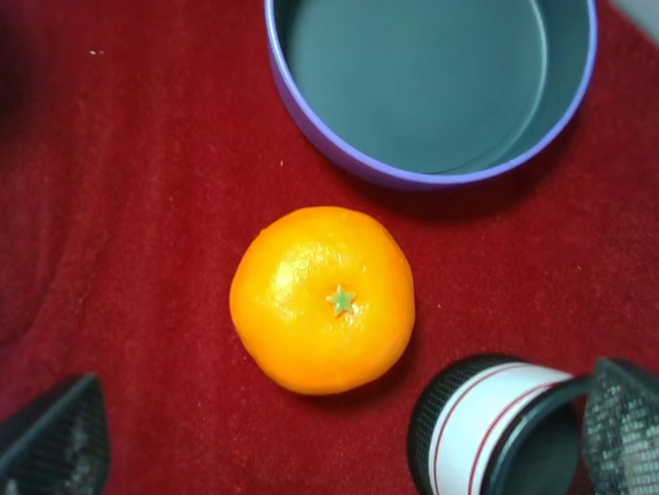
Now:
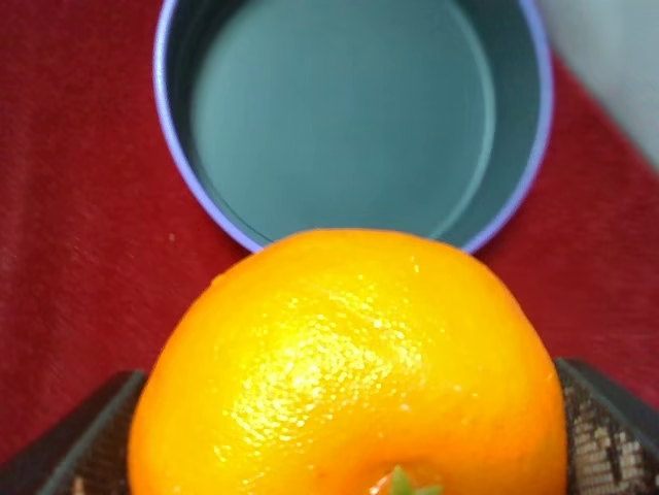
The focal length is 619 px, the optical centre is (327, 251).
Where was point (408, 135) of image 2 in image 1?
[475, 64]
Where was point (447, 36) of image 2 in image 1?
out of view
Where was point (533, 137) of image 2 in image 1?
[586, 49]
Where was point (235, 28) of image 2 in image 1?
out of view
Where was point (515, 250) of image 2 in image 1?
[578, 157]
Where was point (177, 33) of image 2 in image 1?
out of view
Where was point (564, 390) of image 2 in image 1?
on the gripper
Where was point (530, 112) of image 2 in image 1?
[581, 29]
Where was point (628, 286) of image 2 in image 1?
out of view
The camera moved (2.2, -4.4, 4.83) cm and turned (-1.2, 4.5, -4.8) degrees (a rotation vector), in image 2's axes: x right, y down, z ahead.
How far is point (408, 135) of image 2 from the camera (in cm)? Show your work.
Match in image 1: (475, 64)
Lens distortion: small
Corrected for the turn = (475, 64) rotated by (1.2, -4.5, 4.8) degrees = (441, 64)
Parallax in y = 64 - 135 = -71 px
Pixels from centre = 64 - 251 = -187 px
Depth = (focal length · move down - pixels from centre · move ahead) / parallax = (619 · (-4.4) - (-187) · 4.83) / (-71) = (-2723.6 - (-903.21)) / (-71) = -1820.39 / (-71) = 25.6 cm
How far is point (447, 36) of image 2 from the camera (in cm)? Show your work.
Match in image 1: out of view, so can't triangulate
Depth by eye ≈ 26.8 cm
